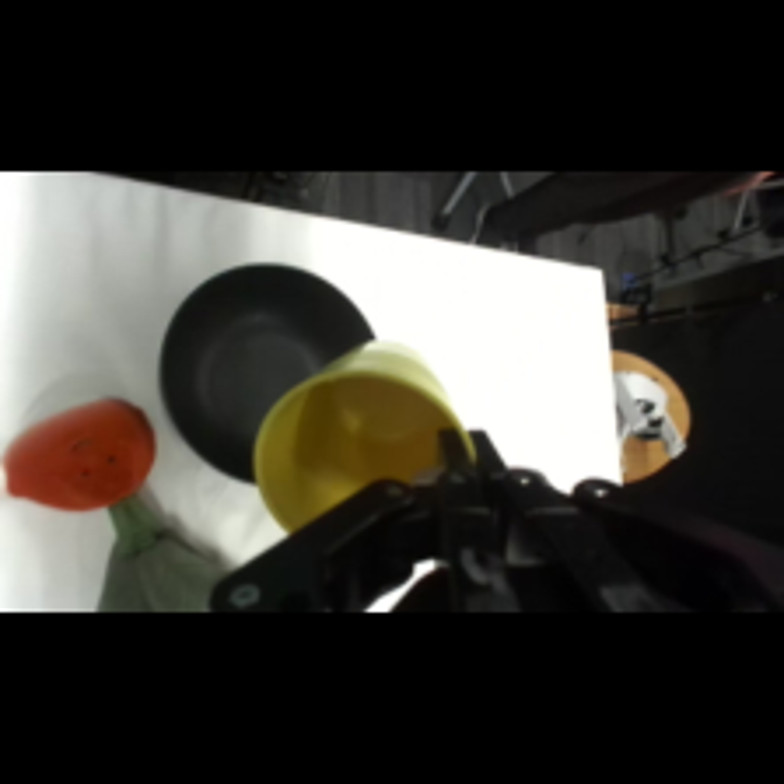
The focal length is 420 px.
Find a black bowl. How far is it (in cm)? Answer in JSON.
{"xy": [246, 358], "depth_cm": 37.0}
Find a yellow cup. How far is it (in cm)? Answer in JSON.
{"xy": [358, 439], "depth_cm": 21.2}
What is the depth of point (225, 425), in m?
0.348
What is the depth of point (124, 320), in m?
0.331
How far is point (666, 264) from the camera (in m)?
2.404
